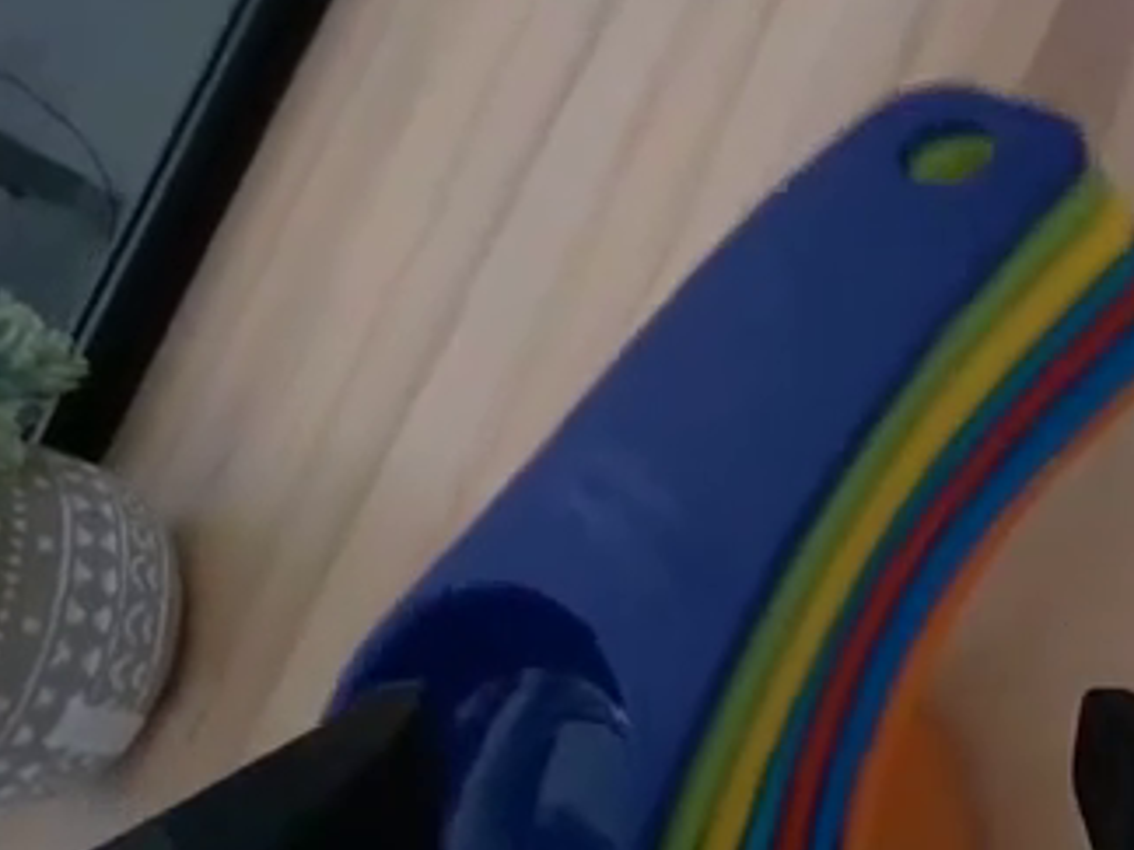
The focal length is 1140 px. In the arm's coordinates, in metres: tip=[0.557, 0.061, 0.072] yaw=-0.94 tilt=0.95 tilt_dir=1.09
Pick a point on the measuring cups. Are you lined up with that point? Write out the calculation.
Measuring cups: at (712, 683)
Where the gripper would land if it went straight down: (828, 773)
Gap right in the image ~ -0.007 m
Gap up in the image ~ 0.008 m
Image right, in the arm's axes = (cos(yaw), sin(yaw)) = (cos(-0.94), sin(-0.94)) = (0.590, -0.808)
Image up, in the arm's axes = (-sin(yaw), cos(yaw)) = (0.808, 0.590)
Move = gap right * image right + gap up * image up = -0.007 * (0.590, -0.808) + 0.008 * (0.808, 0.590) = (0.002, 0.010) m
Goal = tip + move = (0.557, 0.061) + (0.002, 0.010) = (0.559, 0.071) m
Distance to move = sqrt(0.002**2 + 0.010**2) = 0.010 m
Lined up (within 0.02 m)? 0.010 < 0.02, so yes
